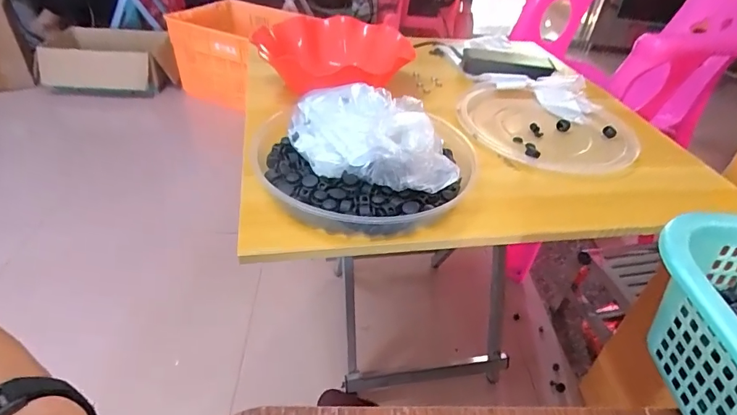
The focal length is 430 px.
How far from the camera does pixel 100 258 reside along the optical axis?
181.8cm

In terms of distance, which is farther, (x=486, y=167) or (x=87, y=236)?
(x=87, y=236)

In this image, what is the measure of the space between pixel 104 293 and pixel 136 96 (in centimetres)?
84.0

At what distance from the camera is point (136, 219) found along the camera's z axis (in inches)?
69.74

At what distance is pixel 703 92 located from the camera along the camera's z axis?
96.3 centimetres

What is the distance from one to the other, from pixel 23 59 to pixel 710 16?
2.208 m

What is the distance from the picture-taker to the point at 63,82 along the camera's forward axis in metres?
1.695

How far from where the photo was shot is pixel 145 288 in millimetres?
1838

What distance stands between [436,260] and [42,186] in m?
1.605

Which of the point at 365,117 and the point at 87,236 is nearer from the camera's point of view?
the point at 365,117

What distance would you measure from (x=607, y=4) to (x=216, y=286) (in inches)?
98.62

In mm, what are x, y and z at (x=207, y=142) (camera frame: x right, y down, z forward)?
(-582, -236, 1567)

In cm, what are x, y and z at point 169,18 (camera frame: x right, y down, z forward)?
(-77.8, -73.9, 169.1)

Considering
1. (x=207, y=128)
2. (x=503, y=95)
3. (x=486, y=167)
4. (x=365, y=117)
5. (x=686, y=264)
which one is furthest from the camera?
(x=207, y=128)

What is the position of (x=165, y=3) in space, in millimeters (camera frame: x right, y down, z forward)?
(-970, -976, 2070)

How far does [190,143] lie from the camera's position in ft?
5.217

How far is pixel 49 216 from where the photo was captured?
1.747 m

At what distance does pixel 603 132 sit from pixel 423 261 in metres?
0.572

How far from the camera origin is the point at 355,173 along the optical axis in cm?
41.8

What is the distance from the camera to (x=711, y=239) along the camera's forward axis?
302mm

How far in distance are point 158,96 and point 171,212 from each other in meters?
0.446

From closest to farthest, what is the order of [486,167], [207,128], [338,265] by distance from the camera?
[486,167]
[338,265]
[207,128]

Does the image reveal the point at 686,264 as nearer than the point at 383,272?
Yes
